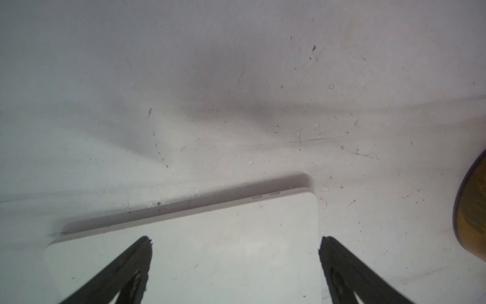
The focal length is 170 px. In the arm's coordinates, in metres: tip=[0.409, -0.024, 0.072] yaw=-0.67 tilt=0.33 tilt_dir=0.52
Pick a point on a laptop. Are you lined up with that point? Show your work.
Laptop: pixel (210, 250)
Where the gripper would land: (233, 209)
Gap right in the image ≈ -0.019 m
Gap up in the image ≈ -0.033 m
Image right, in the arm's axes = (cos(yaw), sin(yaw)) = (cos(-0.67), sin(-0.67)) = (0.784, -0.621)
Image up, in the arm's axes = (-sin(yaw), cos(yaw)) = (0.621, 0.784)
Move = gap right * image right + gap up * image up = -0.019 * (0.784, -0.621) + (-0.033) * (0.621, 0.784) = (-0.035, -0.014) m
Target = tip + move = (0.409, -0.024) + (-0.035, -0.014) = (0.374, -0.038) m
Length of the move = sqrt((-0.035)^2 + (-0.014)^2) = 0.038 m
Lined up (within 0.02 m)? 0.038 >= 0.02, so no
